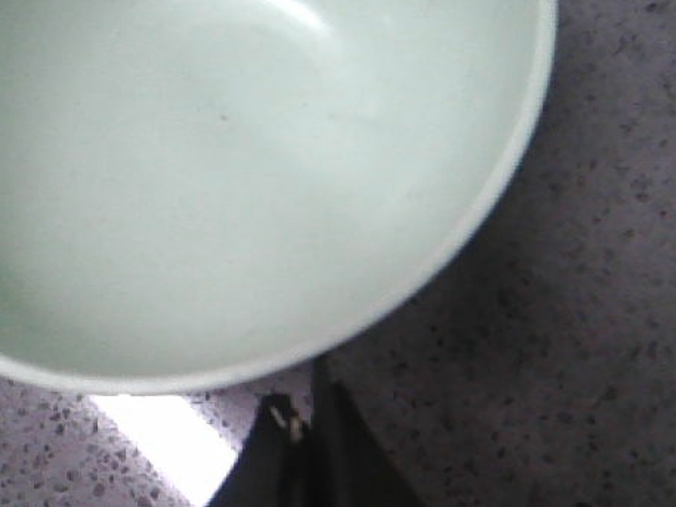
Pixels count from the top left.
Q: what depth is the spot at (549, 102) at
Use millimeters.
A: 172
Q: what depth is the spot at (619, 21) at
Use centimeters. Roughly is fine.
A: 17
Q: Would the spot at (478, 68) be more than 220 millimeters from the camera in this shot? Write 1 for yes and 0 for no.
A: 0
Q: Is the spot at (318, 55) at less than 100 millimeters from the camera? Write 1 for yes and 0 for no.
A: 0
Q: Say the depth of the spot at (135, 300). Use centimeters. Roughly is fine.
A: 15
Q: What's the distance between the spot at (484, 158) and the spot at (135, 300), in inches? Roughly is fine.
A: 3
